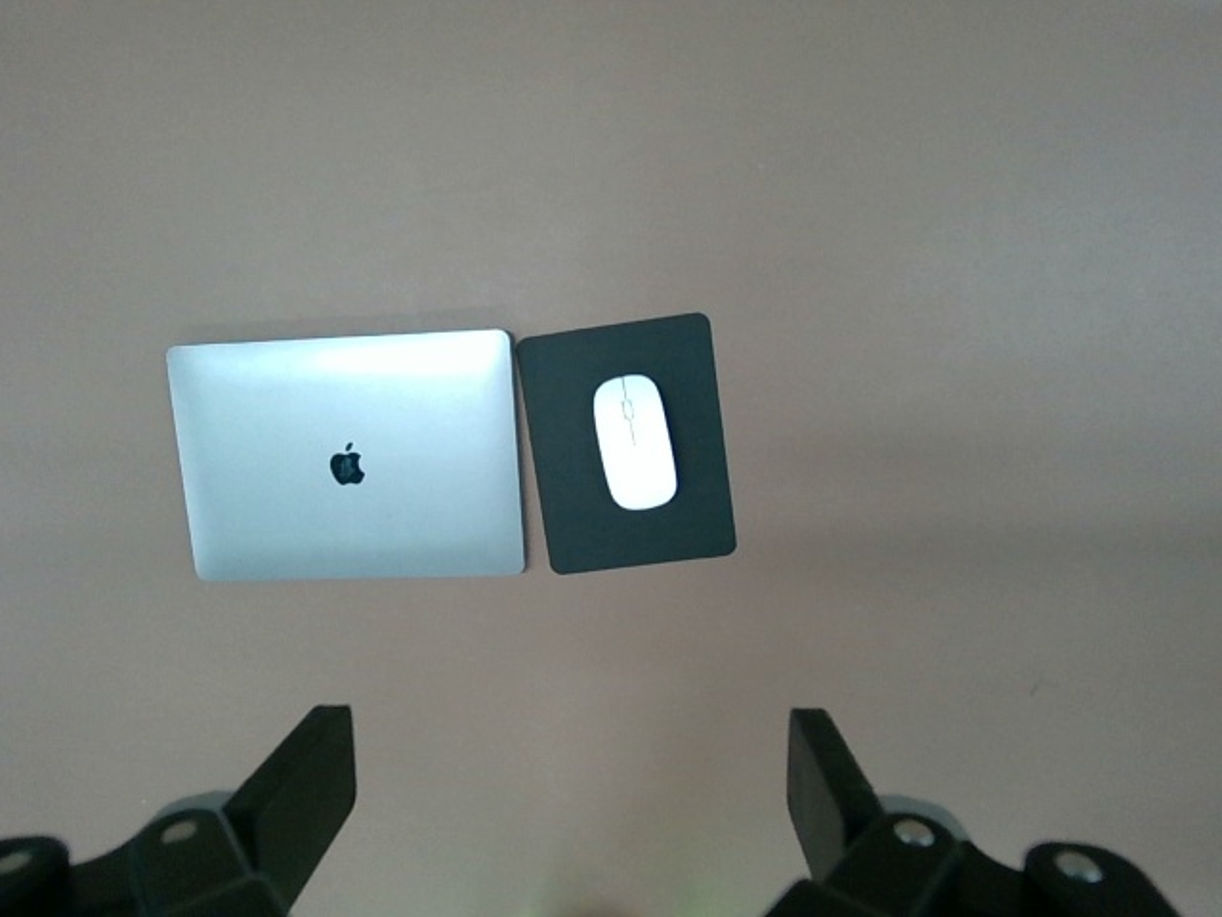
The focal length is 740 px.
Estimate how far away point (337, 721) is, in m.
0.146
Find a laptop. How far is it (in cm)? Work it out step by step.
Position in the image: (340, 457)
Opposite edges: (183, 468), (516, 451)
Apparent size = √((516 - 183)² + (468 - 451)²) = 333 px
Physical size ≈ 30.3 cm
Depth = focal length × physical size / apparent size = 740 × 30.3 / 333 = 67.3 cm
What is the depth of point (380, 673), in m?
0.680
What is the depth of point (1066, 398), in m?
0.609
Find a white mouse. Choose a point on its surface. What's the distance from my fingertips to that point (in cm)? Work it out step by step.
Where the fingertips would meet: pixel (570, 746), depth ≈ 16.4 cm
White mouse: pixel (631, 415), depth ≈ 61.3 cm
Forward = object depth - fingertip depth = 61.3 - 16.4 = 44.9 cm
Right of the fingertips ≈ 2.2 cm
Down from the fingertips ≈ -10.4 cm
Straight-line distance = √(forward² + right² + down²) = √(44.9² + 2.2² + (-10.4)²) = 46.1 cm
